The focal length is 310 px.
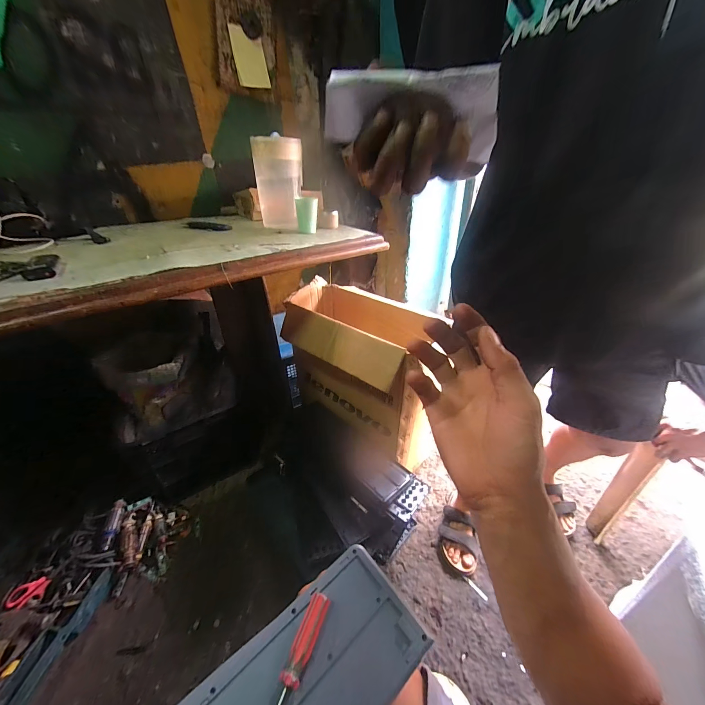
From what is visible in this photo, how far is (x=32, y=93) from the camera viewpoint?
2.313ft

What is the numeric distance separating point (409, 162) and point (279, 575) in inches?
36.93

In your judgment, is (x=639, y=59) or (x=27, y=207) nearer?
(x=639, y=59)

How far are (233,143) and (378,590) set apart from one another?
4.206 feet

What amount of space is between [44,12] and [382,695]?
1372 mm

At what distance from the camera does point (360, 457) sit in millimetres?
899

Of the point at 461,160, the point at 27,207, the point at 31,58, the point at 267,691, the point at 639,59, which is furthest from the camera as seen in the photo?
the point at 27,207

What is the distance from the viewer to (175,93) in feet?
2.913

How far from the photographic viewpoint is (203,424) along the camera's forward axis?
95.5cm

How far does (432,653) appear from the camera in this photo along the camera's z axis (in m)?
0.672

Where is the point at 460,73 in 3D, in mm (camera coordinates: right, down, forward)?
(64, -166, 182)

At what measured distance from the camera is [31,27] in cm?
66.6

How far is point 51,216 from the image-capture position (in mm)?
839

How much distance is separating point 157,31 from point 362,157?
105.7cm

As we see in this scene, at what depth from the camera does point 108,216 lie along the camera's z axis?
0.919 meters

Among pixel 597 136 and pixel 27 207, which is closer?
pixel 597 136

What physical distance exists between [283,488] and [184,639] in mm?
377

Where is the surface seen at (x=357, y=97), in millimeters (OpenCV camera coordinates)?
(3, -164, 197)

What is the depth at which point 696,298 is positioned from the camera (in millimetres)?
316

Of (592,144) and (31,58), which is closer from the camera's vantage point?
(592,144)

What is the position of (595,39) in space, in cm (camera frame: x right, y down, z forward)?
(24.1, -31.1, 30.4)

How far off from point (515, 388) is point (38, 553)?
4.007 ft

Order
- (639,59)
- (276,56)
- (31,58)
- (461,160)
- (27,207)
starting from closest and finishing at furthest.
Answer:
(461,160) → (639,59) → (31,58) → (27,207) → (276,56)
